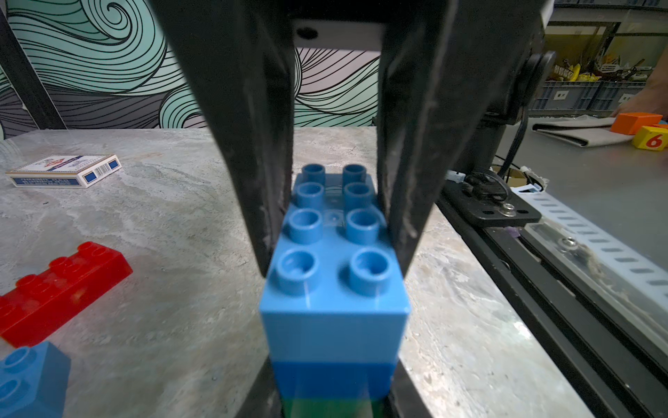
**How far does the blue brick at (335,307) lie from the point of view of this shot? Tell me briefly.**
Close to 5.0 cm.

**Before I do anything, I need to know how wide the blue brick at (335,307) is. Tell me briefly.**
3.2 cm, roughly.

